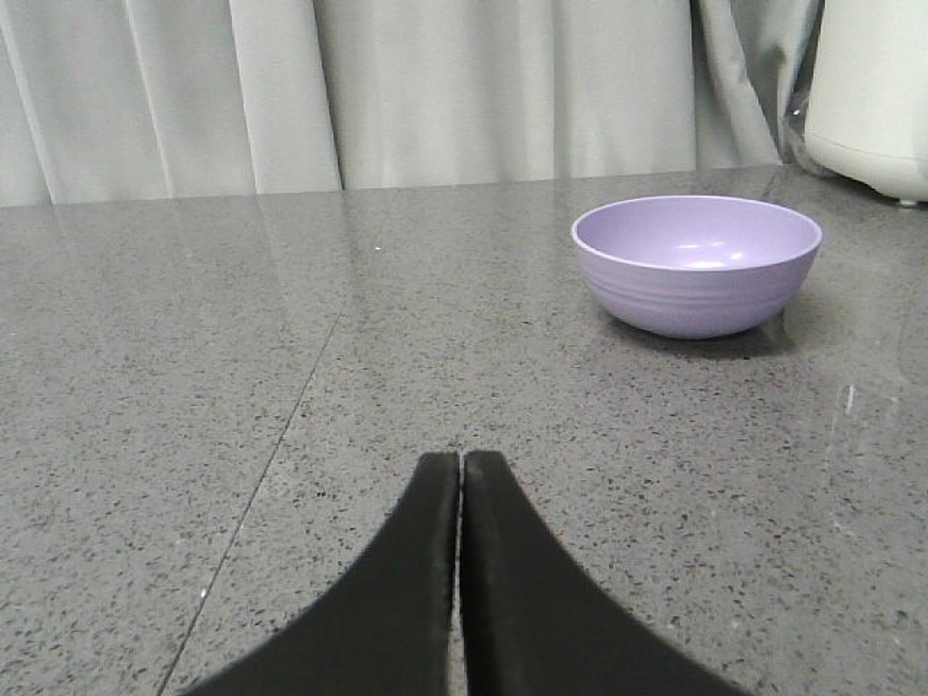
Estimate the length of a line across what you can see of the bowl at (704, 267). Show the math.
Actual size ≈ 11.6 cm
Edge pixels: (582, 267), (809, 267)
Size in the image = 809 − 582 = 227 px
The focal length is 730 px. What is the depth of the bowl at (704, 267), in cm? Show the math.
Depth = focal length × actual size / size in the image = 730 × 11.6 / 227 = 37.3 cm
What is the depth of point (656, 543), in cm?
27.2
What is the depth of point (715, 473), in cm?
30.7
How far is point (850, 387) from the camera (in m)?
0.361
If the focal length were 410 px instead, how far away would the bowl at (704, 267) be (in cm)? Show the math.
Depth = focal length × actual size / size in the image = 410 × 11.6 / 227 = 21.0 cm
